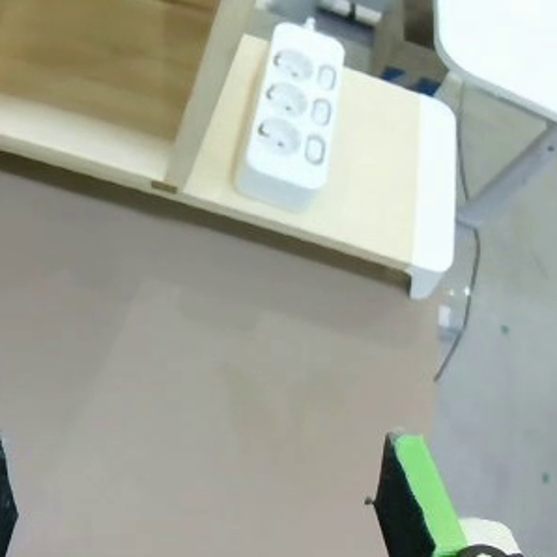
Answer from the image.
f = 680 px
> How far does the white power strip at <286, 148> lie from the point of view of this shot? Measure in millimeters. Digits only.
535
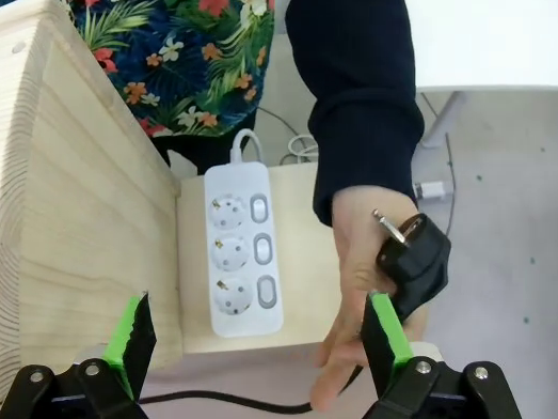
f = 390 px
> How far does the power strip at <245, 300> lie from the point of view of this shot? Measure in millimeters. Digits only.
354
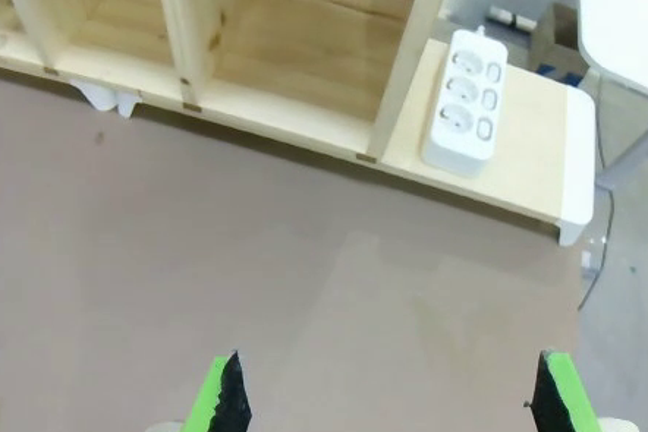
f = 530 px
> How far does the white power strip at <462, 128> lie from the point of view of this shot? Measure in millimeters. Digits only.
535
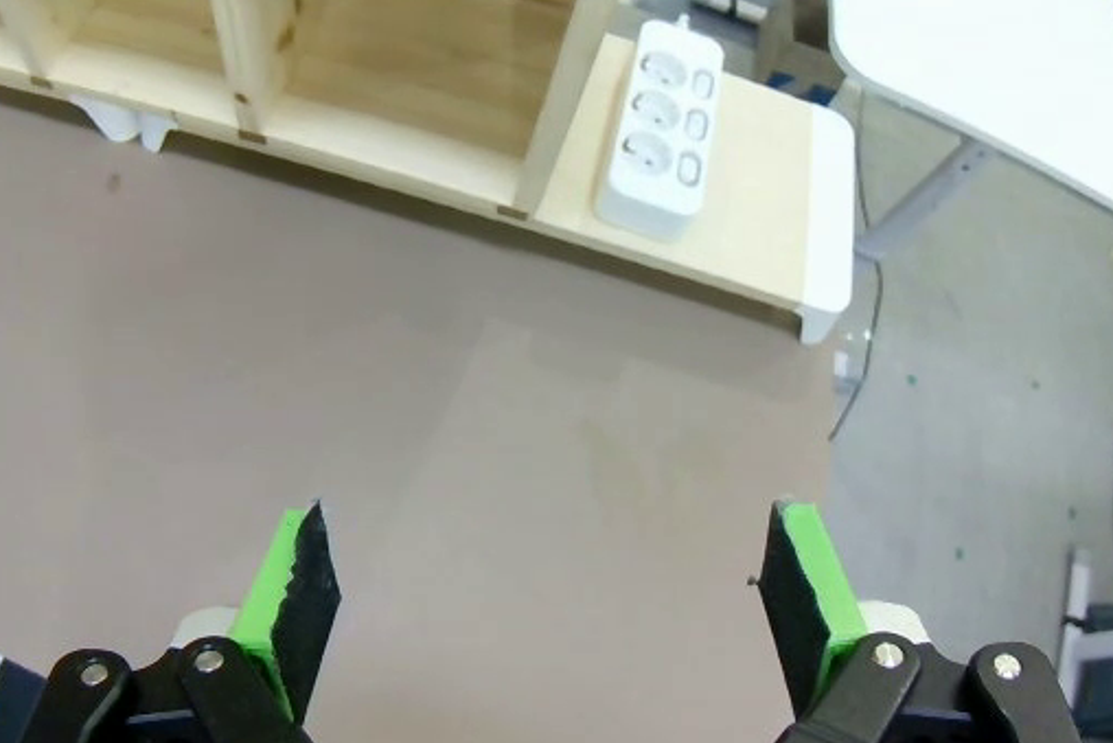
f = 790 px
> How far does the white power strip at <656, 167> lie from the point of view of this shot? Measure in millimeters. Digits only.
535
